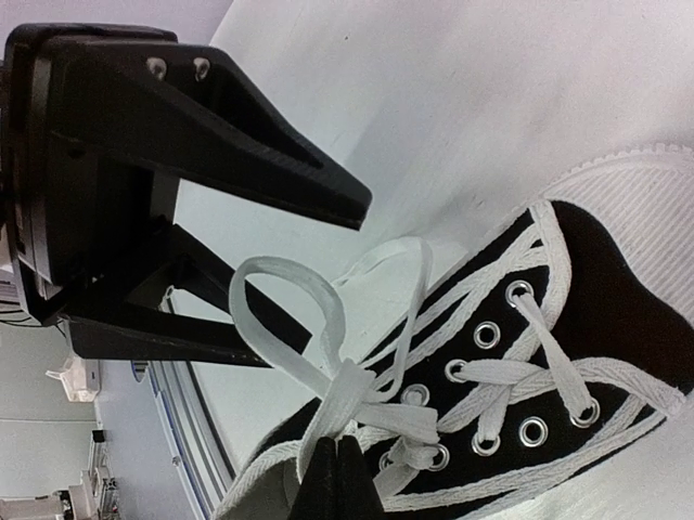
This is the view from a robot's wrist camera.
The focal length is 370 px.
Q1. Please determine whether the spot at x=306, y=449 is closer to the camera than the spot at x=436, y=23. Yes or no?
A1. Yes.

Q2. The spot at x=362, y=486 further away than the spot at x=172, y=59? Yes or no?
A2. No.

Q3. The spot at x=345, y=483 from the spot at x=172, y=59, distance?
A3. 11 centimetres.

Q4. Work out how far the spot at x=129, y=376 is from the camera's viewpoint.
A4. 49 centimetres.

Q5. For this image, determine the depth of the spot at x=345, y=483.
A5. 7 centimetres.

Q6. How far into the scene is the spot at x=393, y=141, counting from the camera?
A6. 20 centimetres.

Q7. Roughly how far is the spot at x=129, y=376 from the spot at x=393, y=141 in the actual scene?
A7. 52 centimetres.

